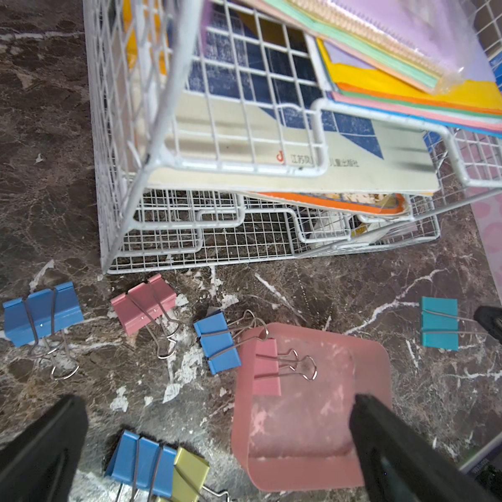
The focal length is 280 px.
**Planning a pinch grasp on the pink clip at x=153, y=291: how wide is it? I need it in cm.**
Best guess: 3.4 centimetres.

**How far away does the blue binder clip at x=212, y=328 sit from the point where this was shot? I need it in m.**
Its depth is about 0.280 metres.

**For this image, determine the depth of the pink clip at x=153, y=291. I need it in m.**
0.253 metres or so.

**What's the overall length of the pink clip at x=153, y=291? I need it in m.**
close to 0.050 metres

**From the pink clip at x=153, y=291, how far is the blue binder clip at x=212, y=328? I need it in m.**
The distance is about 0.070 metres.

